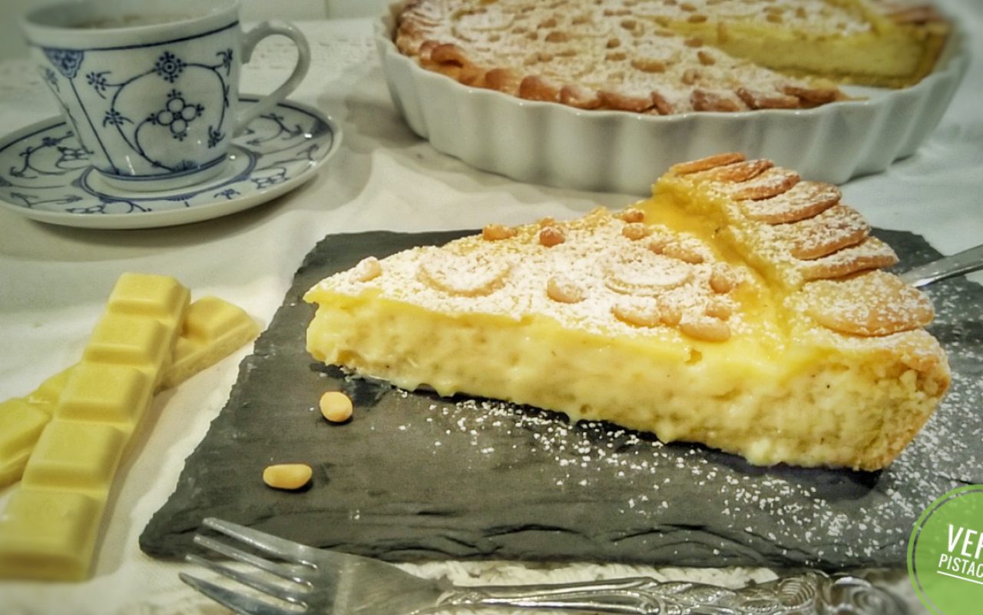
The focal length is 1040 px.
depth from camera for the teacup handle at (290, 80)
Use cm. about 35 cm
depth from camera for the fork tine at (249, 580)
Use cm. about 21 cm
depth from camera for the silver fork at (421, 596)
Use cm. about 21 cm
